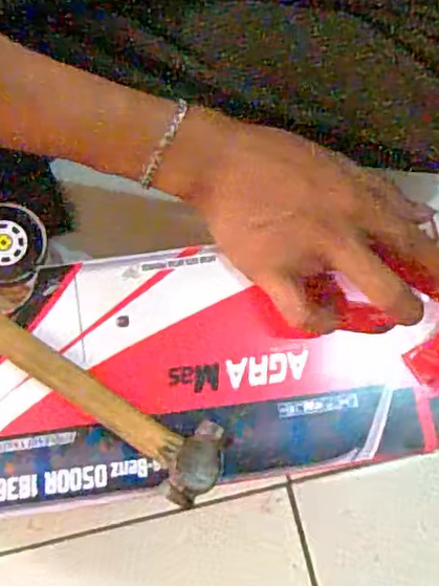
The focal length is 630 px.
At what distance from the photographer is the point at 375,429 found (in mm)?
377

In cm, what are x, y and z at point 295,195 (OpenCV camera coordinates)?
(4.2, -5.7, 36.7)

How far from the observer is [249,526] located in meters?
0.468

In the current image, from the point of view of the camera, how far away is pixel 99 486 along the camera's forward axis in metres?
0.349

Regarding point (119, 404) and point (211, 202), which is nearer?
point (119, 404)

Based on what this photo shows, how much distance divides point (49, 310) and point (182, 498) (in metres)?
0.127

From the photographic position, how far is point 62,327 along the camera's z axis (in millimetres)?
360

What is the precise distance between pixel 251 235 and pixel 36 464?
0.587 ft

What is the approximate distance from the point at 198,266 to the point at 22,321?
4.29 inches

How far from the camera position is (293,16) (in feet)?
1.375

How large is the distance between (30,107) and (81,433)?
19.5 centimetres

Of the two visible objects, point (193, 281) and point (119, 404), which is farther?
point (193, 281)

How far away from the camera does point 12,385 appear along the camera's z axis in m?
0.353

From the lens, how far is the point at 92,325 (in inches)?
14.34

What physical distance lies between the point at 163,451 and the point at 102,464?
0.124 ft

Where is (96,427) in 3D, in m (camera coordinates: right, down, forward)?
(-0.070, 0.075, 0.356)

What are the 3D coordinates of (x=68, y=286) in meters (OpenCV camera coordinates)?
(-0.090, -0.004, 0.365)

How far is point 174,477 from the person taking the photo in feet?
1.112

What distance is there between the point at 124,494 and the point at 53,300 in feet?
0.376

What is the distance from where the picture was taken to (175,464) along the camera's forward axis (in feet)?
1.112
